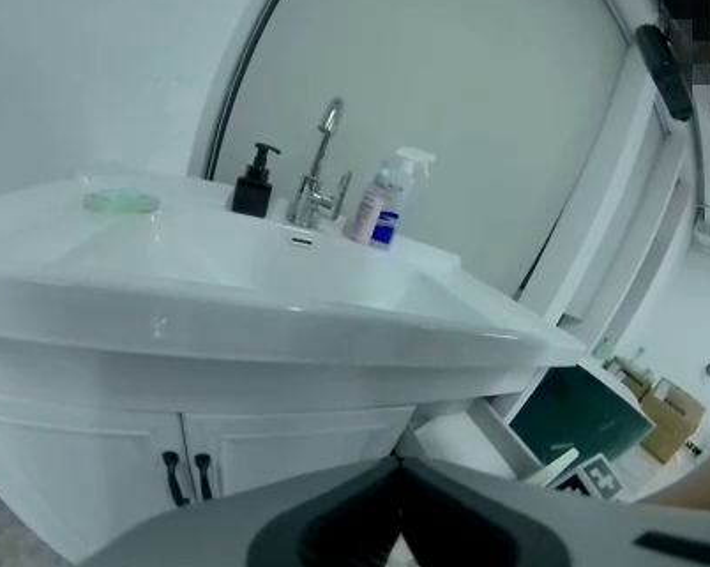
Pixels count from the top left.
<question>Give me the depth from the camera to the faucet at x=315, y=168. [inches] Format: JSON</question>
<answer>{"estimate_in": 22}</answer>
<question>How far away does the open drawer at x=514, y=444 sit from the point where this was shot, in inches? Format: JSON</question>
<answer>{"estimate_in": 17}</answer>
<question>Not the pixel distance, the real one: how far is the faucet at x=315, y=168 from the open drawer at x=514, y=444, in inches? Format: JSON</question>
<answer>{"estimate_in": 28}</answer>
